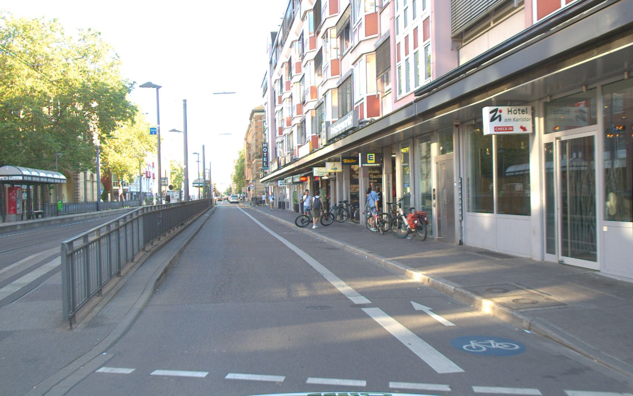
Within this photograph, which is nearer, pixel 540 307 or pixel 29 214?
pixel 540 307

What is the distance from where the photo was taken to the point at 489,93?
1012 cm

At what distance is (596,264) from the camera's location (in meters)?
8.83

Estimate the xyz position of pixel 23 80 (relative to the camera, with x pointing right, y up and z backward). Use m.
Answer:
(-28.03, 10.29, -50.13)

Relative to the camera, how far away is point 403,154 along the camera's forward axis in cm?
2020

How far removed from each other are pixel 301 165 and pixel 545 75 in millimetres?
26923

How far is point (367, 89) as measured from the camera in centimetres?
2168

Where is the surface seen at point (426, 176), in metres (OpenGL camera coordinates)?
(3.26, 0.54, -16.64)

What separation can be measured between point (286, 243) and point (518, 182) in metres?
7.43

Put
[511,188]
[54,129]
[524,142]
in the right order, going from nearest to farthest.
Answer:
[524,142], [511,188], [54,129]

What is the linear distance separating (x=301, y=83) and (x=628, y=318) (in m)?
35.2

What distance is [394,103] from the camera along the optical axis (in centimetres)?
1656

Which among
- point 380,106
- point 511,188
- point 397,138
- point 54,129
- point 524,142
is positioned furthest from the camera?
point 54,129

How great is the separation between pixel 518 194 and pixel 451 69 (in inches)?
139

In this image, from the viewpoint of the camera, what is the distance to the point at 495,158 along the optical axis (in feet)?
44.7

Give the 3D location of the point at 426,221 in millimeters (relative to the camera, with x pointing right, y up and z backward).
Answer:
(3034, -723, -15346)

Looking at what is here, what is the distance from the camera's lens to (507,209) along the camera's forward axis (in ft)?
44.8

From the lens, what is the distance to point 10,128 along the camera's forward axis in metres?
47.9

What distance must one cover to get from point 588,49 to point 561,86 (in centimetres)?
212

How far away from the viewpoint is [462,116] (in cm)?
1344

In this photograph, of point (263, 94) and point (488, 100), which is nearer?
point (488, 100)

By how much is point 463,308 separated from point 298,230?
1837 cm

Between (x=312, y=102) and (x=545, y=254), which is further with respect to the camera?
(x=312, y=102)
